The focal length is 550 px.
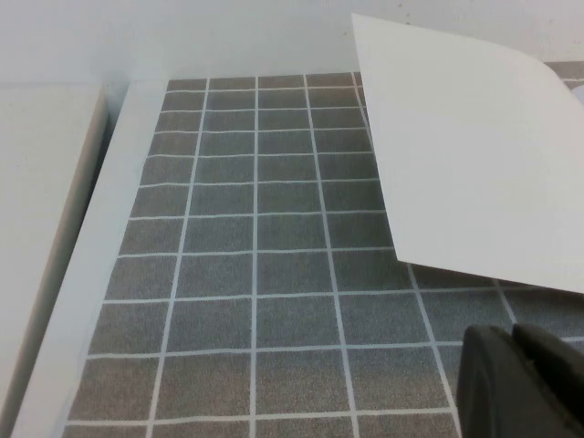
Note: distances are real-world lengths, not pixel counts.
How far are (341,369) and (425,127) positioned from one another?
0.600 feet

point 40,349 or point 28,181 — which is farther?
point 28,181

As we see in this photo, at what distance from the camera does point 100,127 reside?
19.93 inches

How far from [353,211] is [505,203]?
3.96 inches

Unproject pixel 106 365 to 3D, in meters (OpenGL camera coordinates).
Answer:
(-0.095, -0.073, -0.291)

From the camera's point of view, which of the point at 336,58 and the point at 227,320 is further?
the point at 336,58

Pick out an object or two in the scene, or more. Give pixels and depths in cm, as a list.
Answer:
- pale raised slab [36,228]: 37.7 cm
- white strip [100,273]: 34.3 cm

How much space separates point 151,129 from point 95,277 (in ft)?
0.597

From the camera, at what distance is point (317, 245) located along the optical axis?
1.186ft

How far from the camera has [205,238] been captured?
0.368 meters

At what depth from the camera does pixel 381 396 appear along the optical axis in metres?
0.275

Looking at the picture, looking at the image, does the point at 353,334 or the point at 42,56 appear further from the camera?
the point at 42,56

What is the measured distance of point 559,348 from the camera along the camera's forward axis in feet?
0.321

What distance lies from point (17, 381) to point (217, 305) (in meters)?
0.110

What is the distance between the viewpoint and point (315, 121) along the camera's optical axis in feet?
1.607

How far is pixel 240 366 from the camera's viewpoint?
29.0 centimetres

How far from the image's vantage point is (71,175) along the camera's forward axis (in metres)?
0.425

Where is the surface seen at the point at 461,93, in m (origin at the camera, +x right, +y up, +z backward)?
(0.131, 0.101, -0.421)
